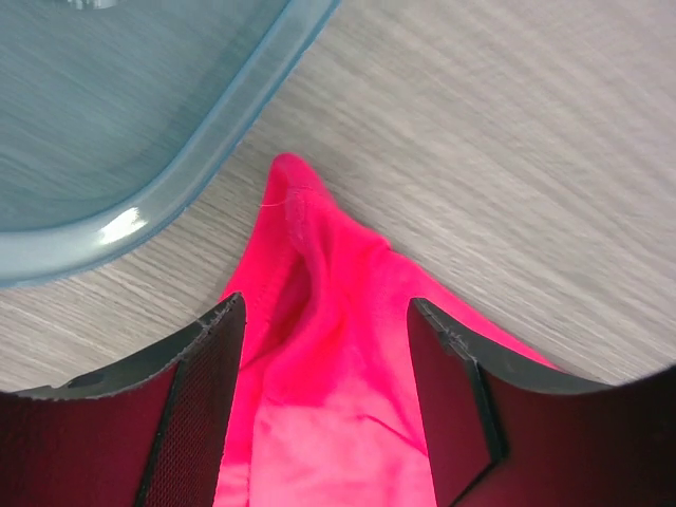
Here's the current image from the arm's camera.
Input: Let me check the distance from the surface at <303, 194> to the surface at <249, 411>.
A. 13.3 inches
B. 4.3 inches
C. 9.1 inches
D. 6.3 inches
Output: B
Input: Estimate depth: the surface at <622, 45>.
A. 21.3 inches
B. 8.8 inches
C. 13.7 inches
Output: B
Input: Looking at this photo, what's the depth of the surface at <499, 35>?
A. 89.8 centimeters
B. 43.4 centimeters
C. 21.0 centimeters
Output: C
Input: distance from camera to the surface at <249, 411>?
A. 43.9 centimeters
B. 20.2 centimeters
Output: B
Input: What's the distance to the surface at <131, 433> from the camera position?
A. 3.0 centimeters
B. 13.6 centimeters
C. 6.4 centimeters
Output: C
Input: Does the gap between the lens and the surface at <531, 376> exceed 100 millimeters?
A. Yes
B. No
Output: B
